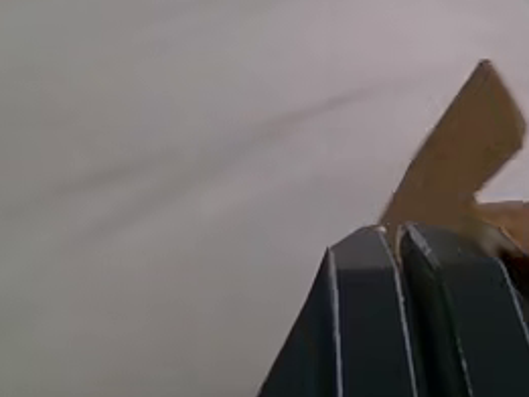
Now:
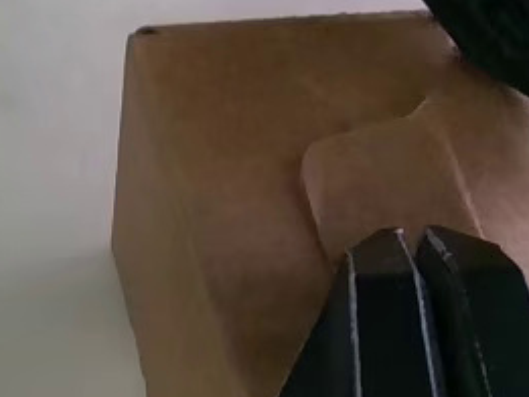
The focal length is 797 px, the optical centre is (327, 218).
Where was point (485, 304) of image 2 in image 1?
on the gripper
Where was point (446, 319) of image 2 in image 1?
on the gripper
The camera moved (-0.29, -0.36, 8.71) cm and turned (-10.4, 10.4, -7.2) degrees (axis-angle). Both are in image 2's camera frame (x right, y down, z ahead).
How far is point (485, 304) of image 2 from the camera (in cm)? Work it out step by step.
Match in image 1: it moves with the camera, so can't triangulate
Estimated depth: about 7.8 cm
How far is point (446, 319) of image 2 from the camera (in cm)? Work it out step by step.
Match in image 1: it moves with the camera, so can't triangulate
Estimated depth: about 8.0 cm
